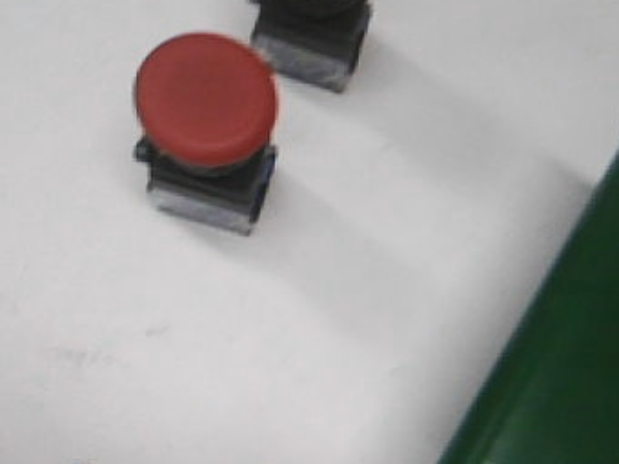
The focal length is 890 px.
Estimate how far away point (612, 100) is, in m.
0.339
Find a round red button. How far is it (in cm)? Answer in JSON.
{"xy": [204, 90], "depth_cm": 23.9}
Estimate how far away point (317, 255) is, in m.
0.312
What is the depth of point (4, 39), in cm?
31.2
